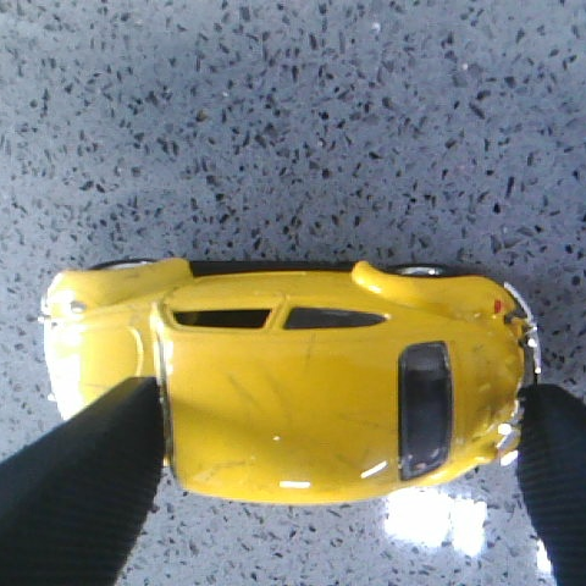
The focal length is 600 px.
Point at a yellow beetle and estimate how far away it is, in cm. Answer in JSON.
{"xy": [358, 381], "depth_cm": 10.1}
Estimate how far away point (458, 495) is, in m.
0.15
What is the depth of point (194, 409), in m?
0.10
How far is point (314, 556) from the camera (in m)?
0.16
